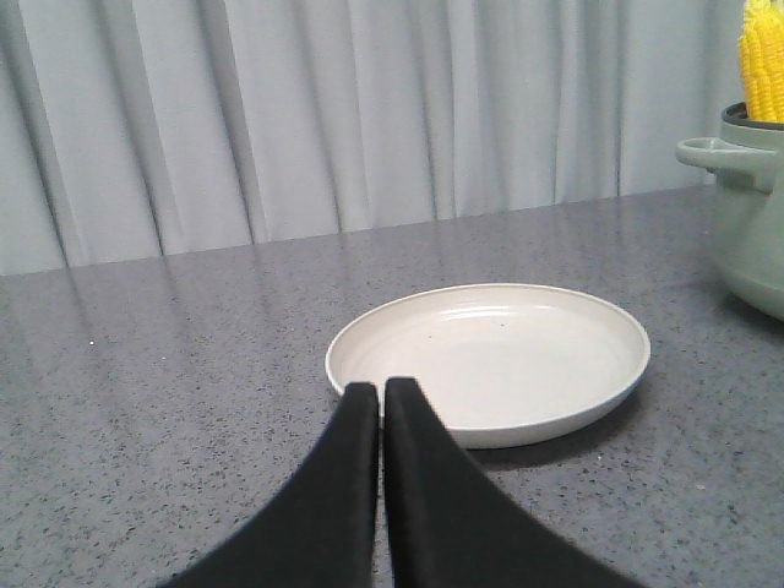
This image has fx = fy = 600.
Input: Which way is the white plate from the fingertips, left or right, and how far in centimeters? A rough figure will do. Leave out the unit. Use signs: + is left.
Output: -10
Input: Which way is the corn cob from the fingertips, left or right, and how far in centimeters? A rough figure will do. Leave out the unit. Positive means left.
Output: -27
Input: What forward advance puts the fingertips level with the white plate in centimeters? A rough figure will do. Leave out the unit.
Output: 24
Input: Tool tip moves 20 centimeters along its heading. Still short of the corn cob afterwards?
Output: yes
